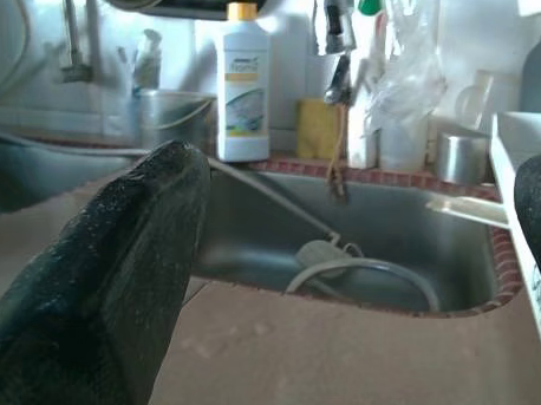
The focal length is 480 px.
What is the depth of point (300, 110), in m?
0.72
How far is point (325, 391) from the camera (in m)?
0.26
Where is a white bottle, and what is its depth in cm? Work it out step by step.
Position in the image: (243, 45)
Opposite edges: (243, 4), (243, 161)
Span in pixels = 161 − 4 = 157 px
Real span ≈ 22.3 cm
Distance = focal length × real span / span in pixels = 480 × 22.3 / 157 = 68.2 cm
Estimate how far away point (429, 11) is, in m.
0.56
